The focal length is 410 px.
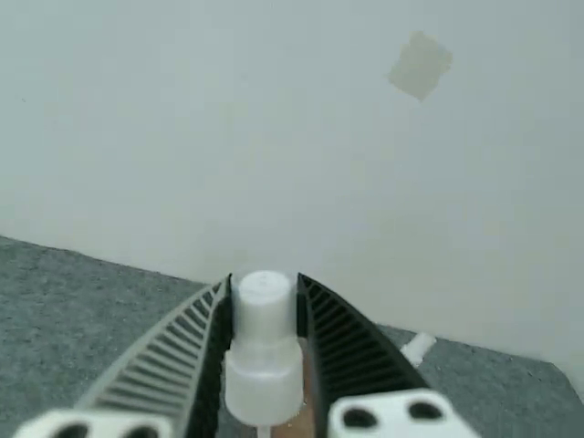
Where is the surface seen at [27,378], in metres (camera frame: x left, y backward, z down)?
(0.237, -0.372, 0.142)

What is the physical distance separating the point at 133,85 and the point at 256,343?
396 millimetres

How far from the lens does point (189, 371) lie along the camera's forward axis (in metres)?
0.09

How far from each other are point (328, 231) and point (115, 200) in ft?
0.91

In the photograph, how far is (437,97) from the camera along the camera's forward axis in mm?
487

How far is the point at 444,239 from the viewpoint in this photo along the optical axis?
60.2 centimetres

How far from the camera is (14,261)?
483mm

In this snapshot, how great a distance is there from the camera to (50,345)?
41.0cm

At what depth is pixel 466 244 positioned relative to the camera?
610mm

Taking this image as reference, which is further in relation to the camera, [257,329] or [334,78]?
[334,78]

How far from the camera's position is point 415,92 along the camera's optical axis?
1.580 ft

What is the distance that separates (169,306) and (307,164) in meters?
0.25

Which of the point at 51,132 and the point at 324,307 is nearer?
the point at 324,307

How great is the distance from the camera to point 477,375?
0.65 m

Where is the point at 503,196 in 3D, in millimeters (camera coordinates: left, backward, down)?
(-295, -573, -33)

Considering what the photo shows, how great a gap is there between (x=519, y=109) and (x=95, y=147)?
0.51 m

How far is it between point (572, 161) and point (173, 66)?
51.9 centimetres

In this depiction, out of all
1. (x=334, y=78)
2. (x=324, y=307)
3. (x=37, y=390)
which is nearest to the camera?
(x=324, y=307)

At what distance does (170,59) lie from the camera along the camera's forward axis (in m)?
0.43

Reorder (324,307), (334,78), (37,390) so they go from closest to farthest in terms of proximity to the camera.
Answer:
(324,307), (37,390), (334,78)

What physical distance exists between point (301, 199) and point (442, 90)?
212 mm

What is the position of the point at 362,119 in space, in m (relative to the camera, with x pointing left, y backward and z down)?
(-0.086, -0.492, -0.121)

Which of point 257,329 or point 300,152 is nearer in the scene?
point 257,329
